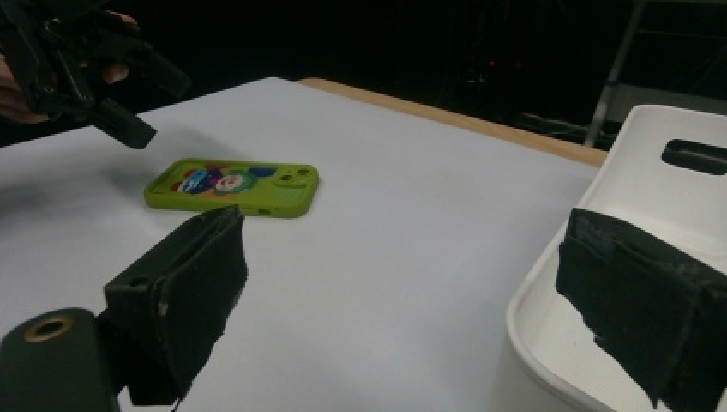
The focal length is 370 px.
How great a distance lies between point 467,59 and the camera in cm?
185.9

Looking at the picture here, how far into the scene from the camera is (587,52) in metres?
1.824

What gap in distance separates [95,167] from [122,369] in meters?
0.423

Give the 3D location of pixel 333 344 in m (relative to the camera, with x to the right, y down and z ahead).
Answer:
(-0.017, 0.081, 0.217)

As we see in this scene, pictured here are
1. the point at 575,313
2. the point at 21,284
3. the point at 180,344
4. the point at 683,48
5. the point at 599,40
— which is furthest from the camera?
the point at 599,40

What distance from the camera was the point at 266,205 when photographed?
1.047 ft

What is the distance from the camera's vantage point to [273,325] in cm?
22.8

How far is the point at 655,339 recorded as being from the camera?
6.6 cm

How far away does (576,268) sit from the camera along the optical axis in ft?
0.281

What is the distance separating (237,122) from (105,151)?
0.513 feet

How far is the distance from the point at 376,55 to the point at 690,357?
5.489ft

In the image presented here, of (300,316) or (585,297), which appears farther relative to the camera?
(300,316)

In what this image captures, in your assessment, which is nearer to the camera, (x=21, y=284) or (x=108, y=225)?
(x=21, y=284)

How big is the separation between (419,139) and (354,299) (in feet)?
0.857

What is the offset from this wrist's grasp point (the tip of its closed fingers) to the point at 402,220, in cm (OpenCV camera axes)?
(2.5, 0.7, 20.5)

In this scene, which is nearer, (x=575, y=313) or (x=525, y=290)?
(x=525, y=290)

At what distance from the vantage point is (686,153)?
0.904 ft

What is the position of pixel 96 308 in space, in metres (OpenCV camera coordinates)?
(-0.172, 0.067, 0.239)

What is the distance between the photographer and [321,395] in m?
0.192

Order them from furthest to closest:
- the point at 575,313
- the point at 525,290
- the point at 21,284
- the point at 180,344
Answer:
the point at 21,284 → the point at 575,313 → the point at 525,290 → the point at 180,344

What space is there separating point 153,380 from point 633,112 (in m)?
0.322

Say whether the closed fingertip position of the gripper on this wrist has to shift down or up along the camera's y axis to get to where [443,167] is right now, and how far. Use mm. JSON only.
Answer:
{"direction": "up", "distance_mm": 46}

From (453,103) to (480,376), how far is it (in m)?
1.652

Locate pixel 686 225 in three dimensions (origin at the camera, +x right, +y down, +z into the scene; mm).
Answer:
(252, 16, 288)

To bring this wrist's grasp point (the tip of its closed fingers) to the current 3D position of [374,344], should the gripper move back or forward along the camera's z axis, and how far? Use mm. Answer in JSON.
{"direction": "forward", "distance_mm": 104}

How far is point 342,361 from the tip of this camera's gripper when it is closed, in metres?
0.126

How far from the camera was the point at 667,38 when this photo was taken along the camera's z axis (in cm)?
143.6
